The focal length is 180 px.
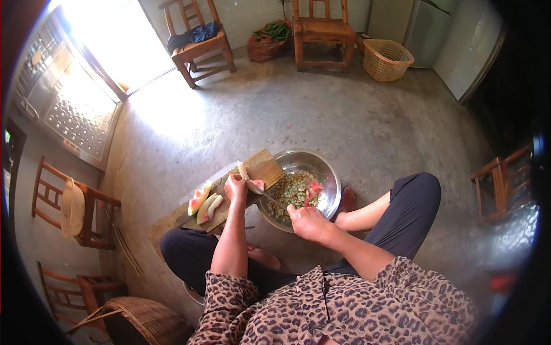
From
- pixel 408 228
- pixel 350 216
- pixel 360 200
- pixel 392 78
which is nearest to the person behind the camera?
pixel 408 228

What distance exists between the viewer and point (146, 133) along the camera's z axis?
106.9 centimetres

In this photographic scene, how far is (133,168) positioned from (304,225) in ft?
3.970

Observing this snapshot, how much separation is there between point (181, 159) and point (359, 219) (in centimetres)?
93.9

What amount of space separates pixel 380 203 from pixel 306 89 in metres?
0.839

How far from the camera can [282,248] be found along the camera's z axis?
2.387 feet

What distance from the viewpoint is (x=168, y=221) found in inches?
22.94

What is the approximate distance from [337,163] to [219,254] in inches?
26.42

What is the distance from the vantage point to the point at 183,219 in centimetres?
57.9

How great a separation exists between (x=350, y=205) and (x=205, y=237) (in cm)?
60.9

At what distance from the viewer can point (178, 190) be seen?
2.831 ft

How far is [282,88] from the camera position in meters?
1.049

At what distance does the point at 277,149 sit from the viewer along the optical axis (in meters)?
0.887

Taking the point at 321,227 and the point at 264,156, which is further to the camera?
the point at 264,156

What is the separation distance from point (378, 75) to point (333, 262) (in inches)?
46.93

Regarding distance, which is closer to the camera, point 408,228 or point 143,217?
point 408,228

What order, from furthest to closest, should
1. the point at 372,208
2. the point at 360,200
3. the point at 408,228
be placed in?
the point at 360,200 > the point at 372,208 > the point at 408,228

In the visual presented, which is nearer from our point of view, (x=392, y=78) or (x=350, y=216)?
(x=350, y=216)

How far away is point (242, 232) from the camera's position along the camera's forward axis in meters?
0.419

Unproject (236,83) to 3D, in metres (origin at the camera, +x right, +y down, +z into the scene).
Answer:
(-0.257, -0.539, 1.120)

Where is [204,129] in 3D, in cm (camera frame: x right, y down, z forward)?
(-41.7, -19.6, 99.4)

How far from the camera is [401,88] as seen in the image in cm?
100.4

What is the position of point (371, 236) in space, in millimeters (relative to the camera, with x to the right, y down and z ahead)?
(259, 199, 389)
